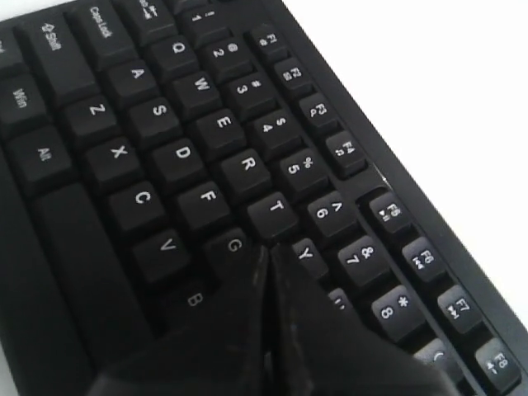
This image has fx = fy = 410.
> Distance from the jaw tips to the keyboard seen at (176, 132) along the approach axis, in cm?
~4.4cm
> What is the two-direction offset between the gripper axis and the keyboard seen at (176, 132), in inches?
left 1.3in, up 1.5in
